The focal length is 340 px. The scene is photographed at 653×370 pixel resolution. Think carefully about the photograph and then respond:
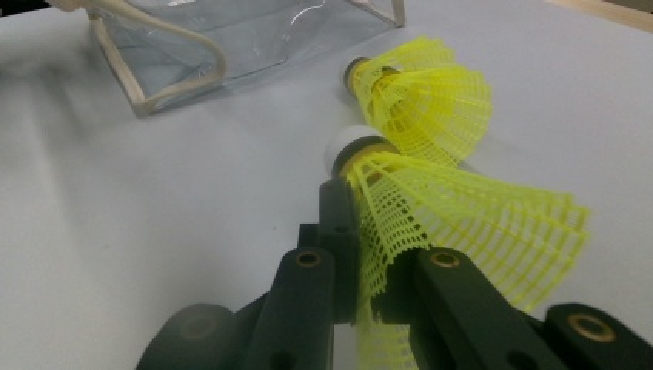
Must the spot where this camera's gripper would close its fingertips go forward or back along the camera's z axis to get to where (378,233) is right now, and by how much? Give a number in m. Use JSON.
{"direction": "back", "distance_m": 0.032}

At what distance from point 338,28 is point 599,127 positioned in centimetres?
22.6

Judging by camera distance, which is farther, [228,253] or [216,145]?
[216,145]

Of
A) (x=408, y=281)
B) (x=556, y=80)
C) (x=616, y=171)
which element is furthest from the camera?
(x=556, y=80)

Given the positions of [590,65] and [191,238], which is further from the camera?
[590,65]

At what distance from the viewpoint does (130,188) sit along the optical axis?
0.196 m

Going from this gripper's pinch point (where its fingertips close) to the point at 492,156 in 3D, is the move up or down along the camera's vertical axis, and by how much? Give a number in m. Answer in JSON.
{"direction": "up", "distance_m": 0.023}

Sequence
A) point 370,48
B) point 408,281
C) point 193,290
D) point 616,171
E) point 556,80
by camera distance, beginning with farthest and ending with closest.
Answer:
point 370,48 → point 556,80 → point 616,171 → point 193,290 → point 408,281

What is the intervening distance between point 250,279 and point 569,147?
0.658 ft

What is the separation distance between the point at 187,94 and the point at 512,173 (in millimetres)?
226

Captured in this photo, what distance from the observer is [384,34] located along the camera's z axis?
1.021 feet

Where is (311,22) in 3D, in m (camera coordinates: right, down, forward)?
(-0.014, -0.159, 0.329)

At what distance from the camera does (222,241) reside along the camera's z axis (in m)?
0.169

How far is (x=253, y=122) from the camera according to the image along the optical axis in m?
0.233

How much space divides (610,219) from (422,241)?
15.2cm

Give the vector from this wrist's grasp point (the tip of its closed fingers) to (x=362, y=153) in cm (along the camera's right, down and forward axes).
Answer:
(0.4, -1.7, 0.2)

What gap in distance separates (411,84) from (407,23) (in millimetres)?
176

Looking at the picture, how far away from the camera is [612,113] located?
221 millimetres

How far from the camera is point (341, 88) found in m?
0.254

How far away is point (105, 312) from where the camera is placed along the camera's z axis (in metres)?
0.148

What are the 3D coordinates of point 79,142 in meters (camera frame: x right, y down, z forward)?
(-0.169, -0.028, 0.227)

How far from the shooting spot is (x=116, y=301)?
0.151 meters

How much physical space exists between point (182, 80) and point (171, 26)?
65mm

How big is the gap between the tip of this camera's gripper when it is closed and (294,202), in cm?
7.7

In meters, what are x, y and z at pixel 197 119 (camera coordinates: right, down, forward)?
(-0.091, -0.046, 0.237)

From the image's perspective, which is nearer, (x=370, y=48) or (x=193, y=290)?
(x=193, y=290)

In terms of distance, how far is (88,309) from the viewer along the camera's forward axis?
0.490 feet
